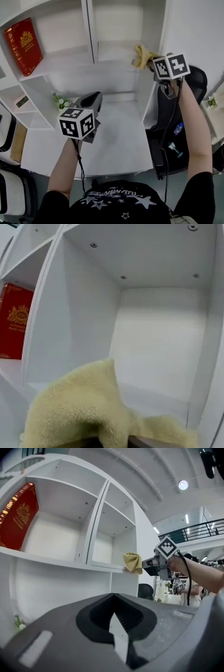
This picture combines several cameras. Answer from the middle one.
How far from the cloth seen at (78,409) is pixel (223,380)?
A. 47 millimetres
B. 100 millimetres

B

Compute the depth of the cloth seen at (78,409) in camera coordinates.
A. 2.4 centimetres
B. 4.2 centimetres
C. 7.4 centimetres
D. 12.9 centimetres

C

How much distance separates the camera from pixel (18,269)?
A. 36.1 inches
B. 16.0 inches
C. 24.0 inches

B

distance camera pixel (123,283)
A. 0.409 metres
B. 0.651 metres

A

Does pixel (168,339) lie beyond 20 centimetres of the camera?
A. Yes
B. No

A

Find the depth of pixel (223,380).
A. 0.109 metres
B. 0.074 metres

B

